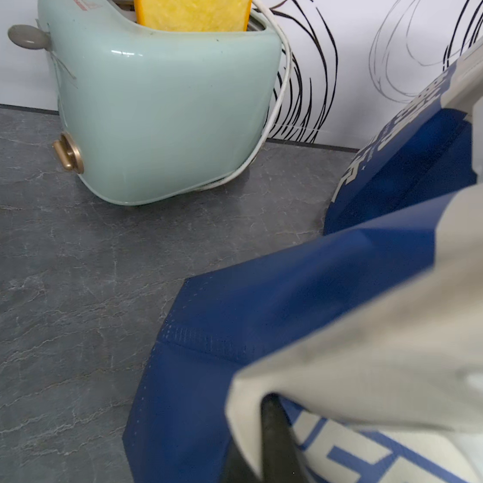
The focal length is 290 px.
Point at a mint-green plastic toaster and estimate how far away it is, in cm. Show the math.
Pixel: (164, 97)
Edges: (109, 201), (148, 28)
Size in pixels = sqrt((148 - 109)**2 + (201 - 28)**2) = 177 px
Real size ~ 15.4 cm
Depth = focal length * real size / size in pixels = 290 * 15.4 / 177 = 25.2 cm
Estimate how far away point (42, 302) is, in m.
0.258
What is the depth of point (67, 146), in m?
0.285
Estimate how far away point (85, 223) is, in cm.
30.9
